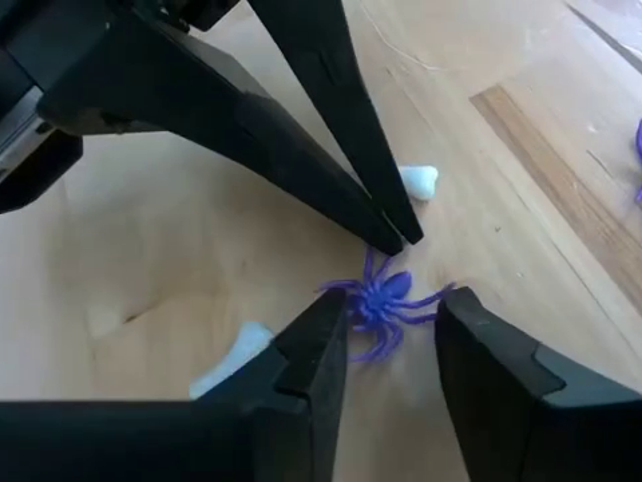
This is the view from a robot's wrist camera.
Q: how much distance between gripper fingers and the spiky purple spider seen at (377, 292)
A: 0.3 in
